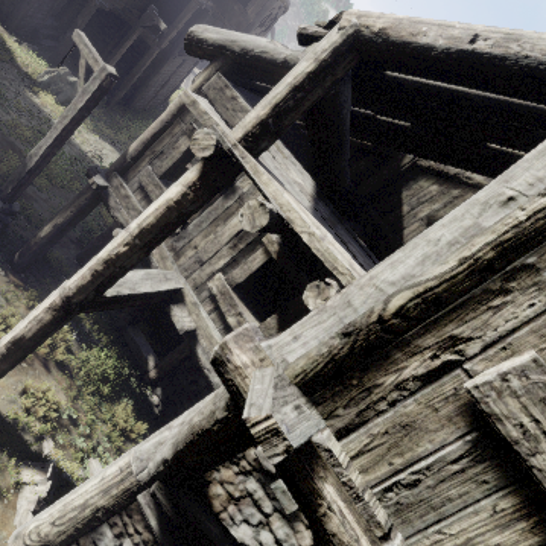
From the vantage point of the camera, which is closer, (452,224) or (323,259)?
(452,224)

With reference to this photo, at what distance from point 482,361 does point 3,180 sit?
1204 cm

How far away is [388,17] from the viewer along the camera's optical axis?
14.7 feet

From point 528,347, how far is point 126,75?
25.5 meters

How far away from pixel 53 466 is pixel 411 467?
5.97m

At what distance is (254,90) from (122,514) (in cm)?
761

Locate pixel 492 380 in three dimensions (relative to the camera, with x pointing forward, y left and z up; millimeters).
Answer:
(2237, -877, -428)

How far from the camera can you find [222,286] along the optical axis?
25.7 feet

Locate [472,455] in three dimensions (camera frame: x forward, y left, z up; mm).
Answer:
(2345, -824, -763)

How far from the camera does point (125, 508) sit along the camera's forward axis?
547cm

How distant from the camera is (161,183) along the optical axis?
8368mm

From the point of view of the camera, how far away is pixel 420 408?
241cm

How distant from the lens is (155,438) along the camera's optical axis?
536 cm

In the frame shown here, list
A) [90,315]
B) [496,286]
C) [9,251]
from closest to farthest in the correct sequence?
[496,286], [9,251], [90,315]

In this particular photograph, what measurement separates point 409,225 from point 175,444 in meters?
8.59

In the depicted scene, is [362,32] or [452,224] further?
[362,32]

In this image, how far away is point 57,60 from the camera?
19098 millimetres

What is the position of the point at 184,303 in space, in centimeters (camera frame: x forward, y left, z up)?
(813, 152, -48)

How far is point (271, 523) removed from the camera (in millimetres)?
4952

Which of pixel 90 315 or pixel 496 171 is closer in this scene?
pixel 496 171

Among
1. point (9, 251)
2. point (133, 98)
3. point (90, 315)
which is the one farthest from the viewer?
point (133, 98)

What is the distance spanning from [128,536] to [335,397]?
4143mm

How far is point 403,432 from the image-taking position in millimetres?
2431
